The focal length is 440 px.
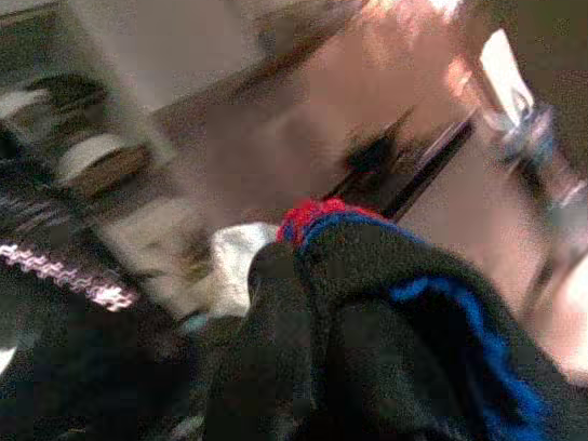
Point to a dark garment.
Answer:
(384, 366)

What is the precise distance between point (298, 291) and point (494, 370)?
0.092 ft

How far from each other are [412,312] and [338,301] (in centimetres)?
1.2

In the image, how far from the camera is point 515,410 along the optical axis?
0.06 m

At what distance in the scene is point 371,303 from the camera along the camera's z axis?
0.06 metres

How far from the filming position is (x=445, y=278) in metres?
0.06

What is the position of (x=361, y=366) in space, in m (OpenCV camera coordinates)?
(0.009, 0.019, 0.057)

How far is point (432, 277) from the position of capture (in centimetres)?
6.3

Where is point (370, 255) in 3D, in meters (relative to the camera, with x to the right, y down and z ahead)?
(0.012, 0.005, 0.068)

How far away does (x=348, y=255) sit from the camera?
69 mm

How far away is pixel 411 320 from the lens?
66mm

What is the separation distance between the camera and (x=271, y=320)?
2.38 inches

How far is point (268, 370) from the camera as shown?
5.7 cm
